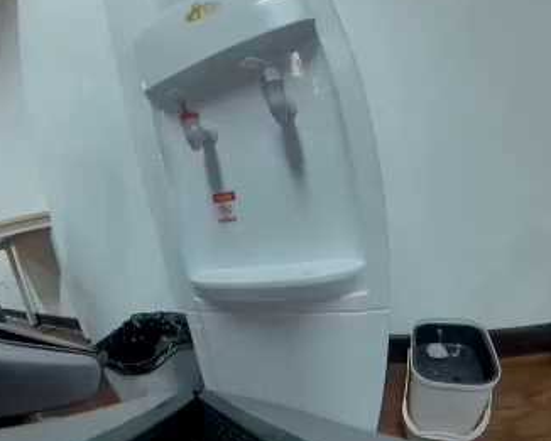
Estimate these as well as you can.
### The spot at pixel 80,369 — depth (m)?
I'd estimate 0.08 m.

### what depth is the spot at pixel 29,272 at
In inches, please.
That's 50 in.

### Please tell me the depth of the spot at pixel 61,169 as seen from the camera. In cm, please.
Somewhere near 65 cm.

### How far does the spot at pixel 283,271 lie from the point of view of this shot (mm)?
Approximately 320 mm.

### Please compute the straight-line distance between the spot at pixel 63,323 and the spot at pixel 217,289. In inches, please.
~67 in

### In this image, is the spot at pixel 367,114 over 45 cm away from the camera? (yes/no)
No.

